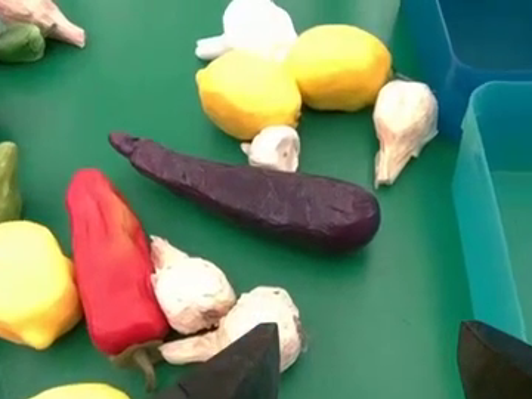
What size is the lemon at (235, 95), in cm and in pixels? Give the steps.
Physical span ≈ 5.7 cm
Endpoints: (203, 105), (293, 79)
Apparent span = √((293 − 203)² + (105 − 79)²) = 94 px
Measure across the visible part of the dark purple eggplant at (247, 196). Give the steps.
Physical span ≈ 14.3 cm
Endpoints: (142, 174), (379, 225)
Apparent span = √((379 − 142)² + (225 − 174)²) = 242 px
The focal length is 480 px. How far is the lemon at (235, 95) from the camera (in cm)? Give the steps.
Depth = focal length × physical span / apparent span = 480 × 5.7 / 94 = 29.1 cm
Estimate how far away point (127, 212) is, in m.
0.262
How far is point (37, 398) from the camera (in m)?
0.197
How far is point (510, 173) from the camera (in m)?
0.302
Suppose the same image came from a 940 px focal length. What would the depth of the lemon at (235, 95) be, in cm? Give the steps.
Depth = focal length × physical span / apparent span = 940 × 5.7 / 94 = 57.0 cm
